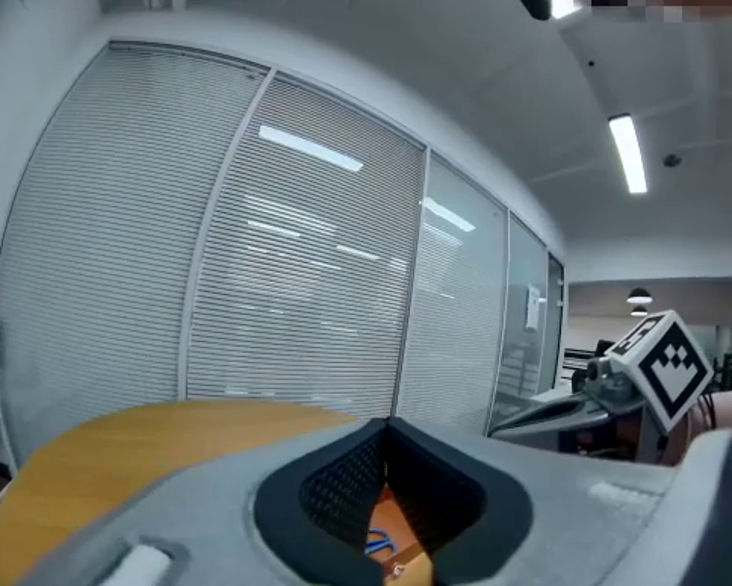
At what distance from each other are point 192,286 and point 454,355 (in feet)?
5.171

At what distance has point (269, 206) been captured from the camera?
998mm

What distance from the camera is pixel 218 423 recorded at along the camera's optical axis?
576 millimetres

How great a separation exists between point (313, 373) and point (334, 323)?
0.264 m

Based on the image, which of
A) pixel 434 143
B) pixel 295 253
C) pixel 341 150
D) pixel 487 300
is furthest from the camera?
pixel 487 300

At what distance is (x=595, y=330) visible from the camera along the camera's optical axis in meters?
2.770

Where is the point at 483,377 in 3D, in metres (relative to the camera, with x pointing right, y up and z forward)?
(0.973, -0.708, 1.676)

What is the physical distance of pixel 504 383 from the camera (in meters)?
1.852

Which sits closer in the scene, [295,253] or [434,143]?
[295,253]

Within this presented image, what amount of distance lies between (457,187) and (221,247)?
1.631m

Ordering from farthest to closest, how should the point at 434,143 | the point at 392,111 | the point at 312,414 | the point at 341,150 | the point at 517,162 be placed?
the point at 517,162, the point at 434,143, the point at 392,111, the point at 341,150, the point at 312,414

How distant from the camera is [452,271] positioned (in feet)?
5.046

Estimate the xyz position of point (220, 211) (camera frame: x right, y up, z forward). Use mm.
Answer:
(-634, 356, 895)

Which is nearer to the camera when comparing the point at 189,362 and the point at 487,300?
the point at 189,362

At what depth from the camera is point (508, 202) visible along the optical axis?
2.014 metres

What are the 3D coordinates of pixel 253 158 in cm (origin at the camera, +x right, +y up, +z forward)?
(-53.9, 63.6, 96.1)

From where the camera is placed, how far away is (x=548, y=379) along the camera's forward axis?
2.547 metres

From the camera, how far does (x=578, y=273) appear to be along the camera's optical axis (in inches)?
111.05

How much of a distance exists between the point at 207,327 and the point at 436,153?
1775 millimetres

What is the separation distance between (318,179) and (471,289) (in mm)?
1294

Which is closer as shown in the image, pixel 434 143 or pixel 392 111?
pixel 392 111

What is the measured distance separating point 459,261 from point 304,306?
1.133 meters

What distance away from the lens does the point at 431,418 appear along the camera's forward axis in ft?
4.562
